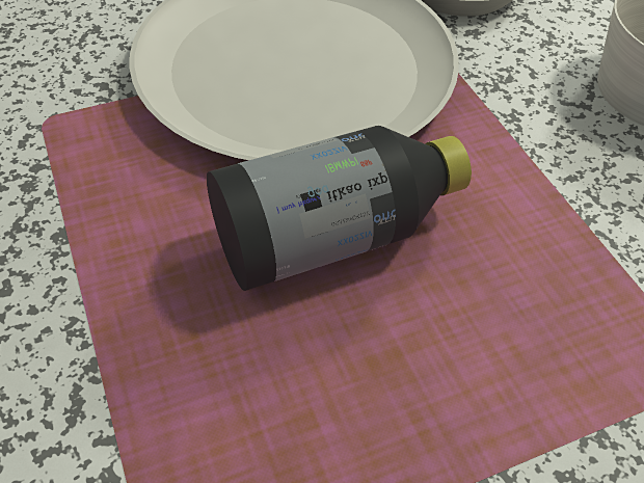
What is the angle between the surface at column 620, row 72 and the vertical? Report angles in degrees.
9
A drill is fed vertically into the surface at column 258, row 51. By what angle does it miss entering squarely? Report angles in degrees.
0
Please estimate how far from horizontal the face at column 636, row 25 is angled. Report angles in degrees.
81
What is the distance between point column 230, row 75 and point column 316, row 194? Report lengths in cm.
18
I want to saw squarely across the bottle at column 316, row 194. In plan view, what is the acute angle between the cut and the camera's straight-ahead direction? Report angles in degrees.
23
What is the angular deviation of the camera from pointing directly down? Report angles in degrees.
39
